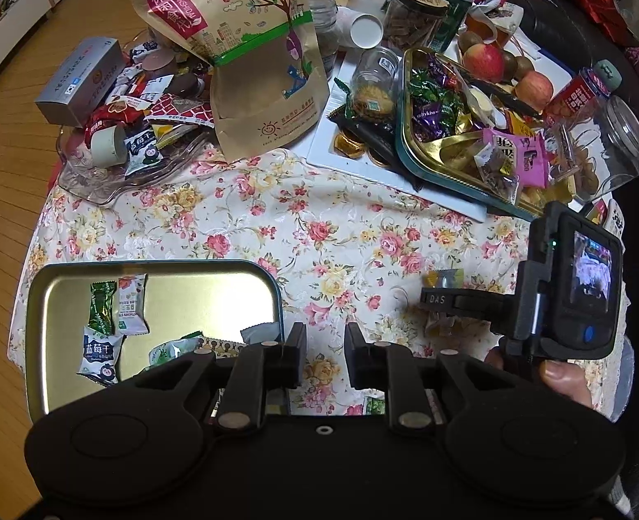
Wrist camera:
The direct distance between the surface at (111, 243) and the surface at (153, 30) works out to thirty-two centimetres.
As the crow flies, the surface at (309, 372) to the surface at (123, 153) is thirty-two centimetres.
Seen from the camera, the surface at (260, 114) lies at a depth of twenty-eight centimetres.
From where the picture was taken, the surface at (153, 30) is about thirty-one centimetres away.
The depth at the surface at (123, 153) is twenty-eight centimetres.
